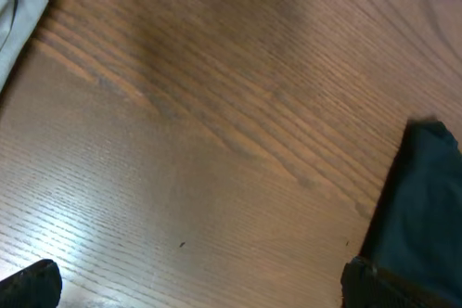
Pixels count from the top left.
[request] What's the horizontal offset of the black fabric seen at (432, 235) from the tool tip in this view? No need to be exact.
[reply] Best guess: 27 centimeters to the right.
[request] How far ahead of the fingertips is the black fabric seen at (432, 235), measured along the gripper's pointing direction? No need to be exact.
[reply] 21 centimeters more.
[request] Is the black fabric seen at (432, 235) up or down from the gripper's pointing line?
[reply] It's down in the gripper's frame.
